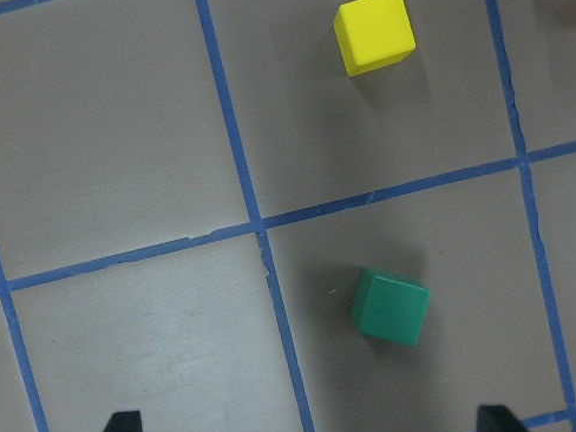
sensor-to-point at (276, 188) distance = 0.489 metres.
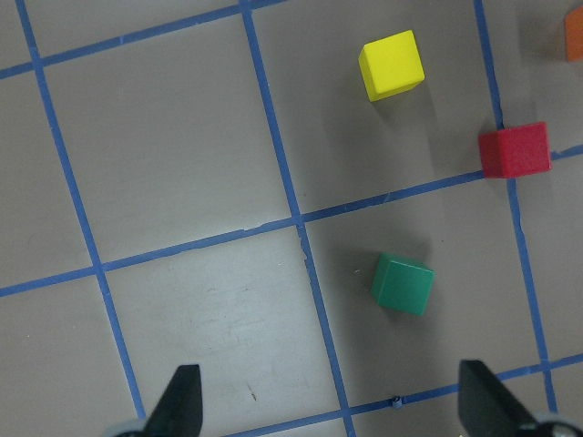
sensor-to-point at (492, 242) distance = 0.483 metres.
